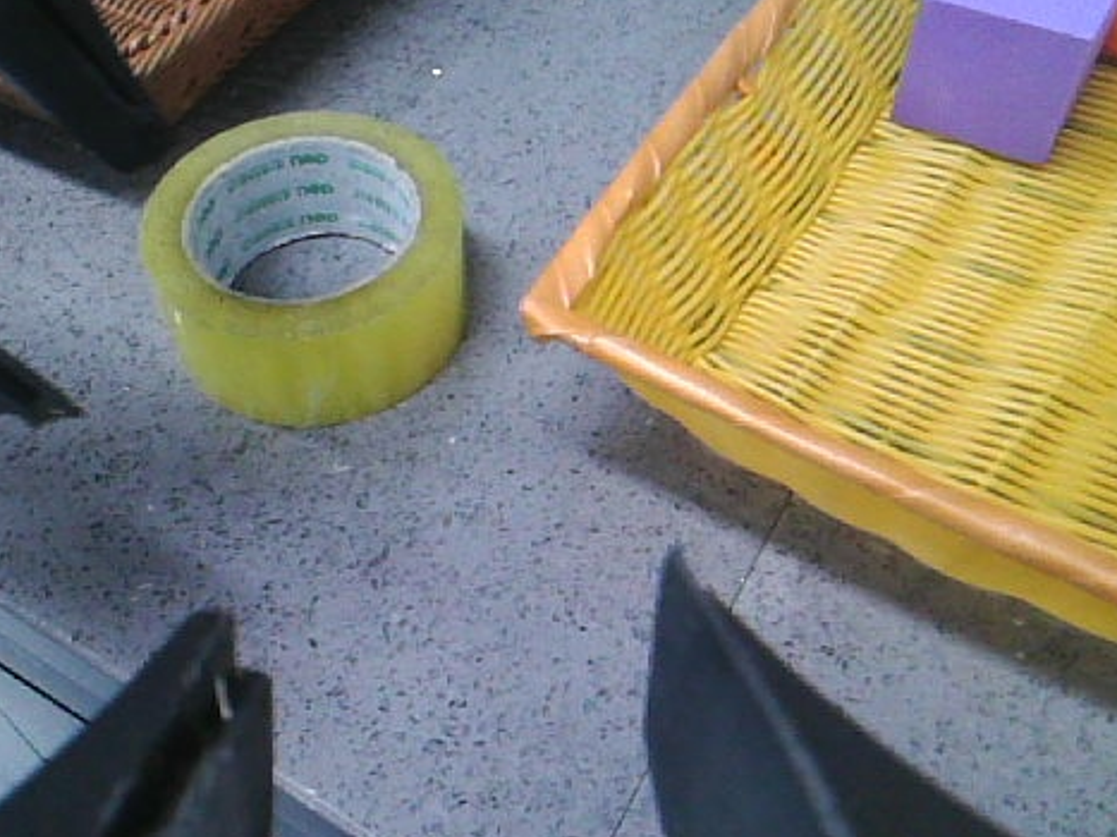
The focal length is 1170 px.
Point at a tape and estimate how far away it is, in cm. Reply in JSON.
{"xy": [273, 182], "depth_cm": 43.6}
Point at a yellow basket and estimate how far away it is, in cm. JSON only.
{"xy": [938, 333], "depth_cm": 39.8}
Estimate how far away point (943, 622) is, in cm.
34.5
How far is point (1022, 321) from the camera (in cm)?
40.1
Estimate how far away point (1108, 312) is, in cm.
40.1
